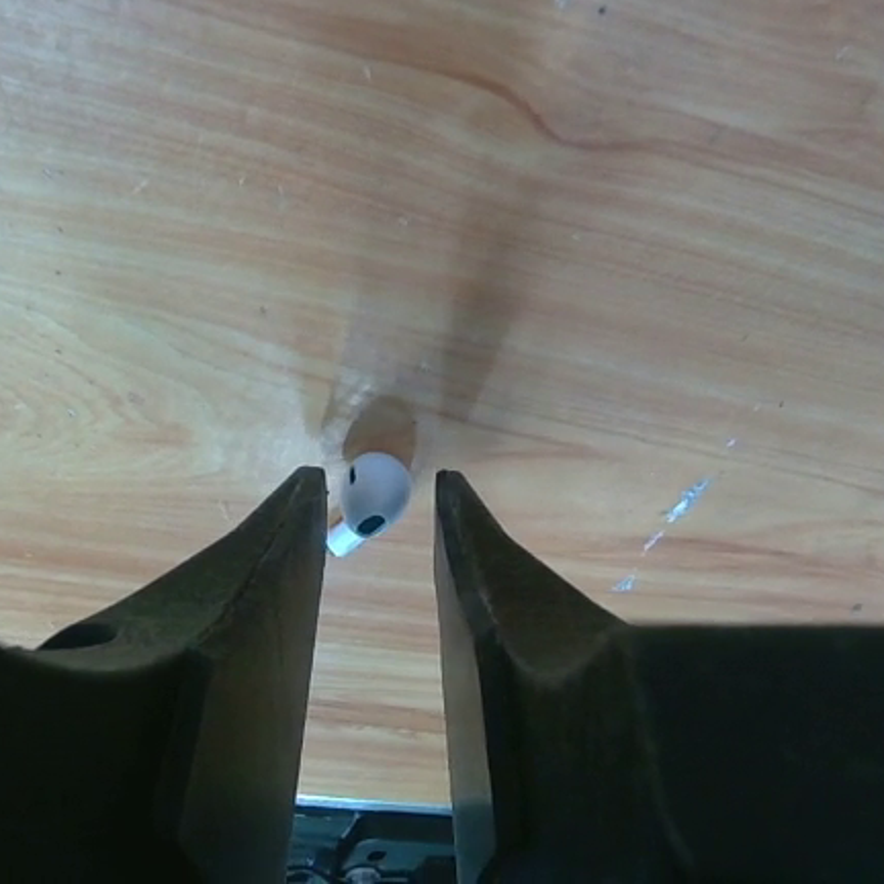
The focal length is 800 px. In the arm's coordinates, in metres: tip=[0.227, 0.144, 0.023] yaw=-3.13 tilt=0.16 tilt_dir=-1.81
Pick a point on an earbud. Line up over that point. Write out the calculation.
Earbud: at (375, 494)
Spot straight below the gripper: (379, 492)
Error right in the image ~ -0.001 m
Error up in the image ~ 0.000 m
Image right, in the arm's axes = (cos(yaw), sin(yaw)) = (cos(-3.13), sin(-3.13)) = (-1.000, -0.012)
Image up, in the arm's axes = (-sin(yaw), cos(yaw)) = (0.012, -1.000)
Move = error right * image right + error up * image up = -0.001 * (-1.000, -0.012) + 0.000 * (0.012, -1.000) = (0.001, 0.000) m
Target = tip + move = (0.227, 0.144) + (0.001, 0.000) = (0.228, 0.144) m
Length of the move = sqrt(0.001**2 + 0.000**2) = 0.001 m
Lined up already (within 0.02 m)? 0.001 < 0.02, so yes
